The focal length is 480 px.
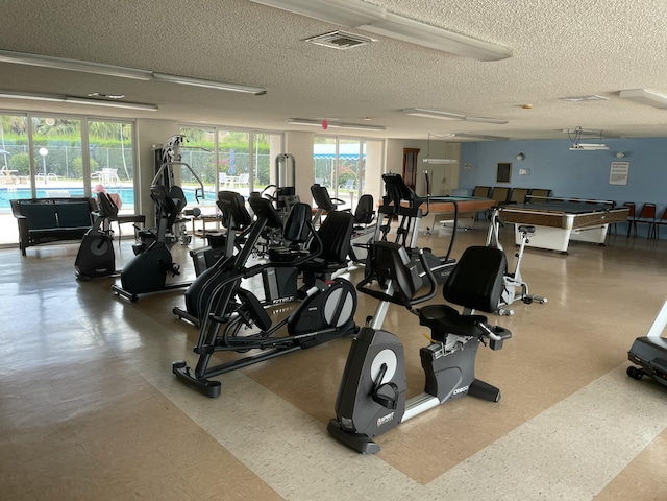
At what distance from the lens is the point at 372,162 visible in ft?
48.5

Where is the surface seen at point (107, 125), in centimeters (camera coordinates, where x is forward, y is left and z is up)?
(986, 464, 256)

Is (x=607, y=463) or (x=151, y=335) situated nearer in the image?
(x=607, y=463)

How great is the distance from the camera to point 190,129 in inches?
441

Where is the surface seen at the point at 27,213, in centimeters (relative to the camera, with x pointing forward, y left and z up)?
(807, 515, 62)

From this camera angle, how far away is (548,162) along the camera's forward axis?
1345 cm

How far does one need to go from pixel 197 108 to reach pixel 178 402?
18.4 ft

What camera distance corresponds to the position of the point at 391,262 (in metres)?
2.75

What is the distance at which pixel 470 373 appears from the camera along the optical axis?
11.1 feet

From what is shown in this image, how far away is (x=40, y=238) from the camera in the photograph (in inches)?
308

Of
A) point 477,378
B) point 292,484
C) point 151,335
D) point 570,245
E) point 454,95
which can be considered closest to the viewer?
point 292,484

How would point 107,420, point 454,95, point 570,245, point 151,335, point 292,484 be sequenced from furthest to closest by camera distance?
point 570,245, point 454,95, point 151,335, point 107,420, point 292,484

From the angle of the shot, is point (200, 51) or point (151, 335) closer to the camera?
point (200, 51)

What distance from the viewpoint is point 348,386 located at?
2.72 m

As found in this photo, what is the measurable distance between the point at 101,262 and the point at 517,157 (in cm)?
1181

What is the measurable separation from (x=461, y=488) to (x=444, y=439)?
0.44 m

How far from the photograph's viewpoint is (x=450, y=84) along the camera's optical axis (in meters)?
4.82

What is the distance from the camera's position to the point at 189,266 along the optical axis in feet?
24.0

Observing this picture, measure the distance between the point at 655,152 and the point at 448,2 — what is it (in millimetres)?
11656

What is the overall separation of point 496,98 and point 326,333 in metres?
3.54

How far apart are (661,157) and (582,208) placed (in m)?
3.61

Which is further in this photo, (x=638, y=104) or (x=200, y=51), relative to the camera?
(x=638, y=104)

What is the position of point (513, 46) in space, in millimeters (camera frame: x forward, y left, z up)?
(3303, -1238, 1403)
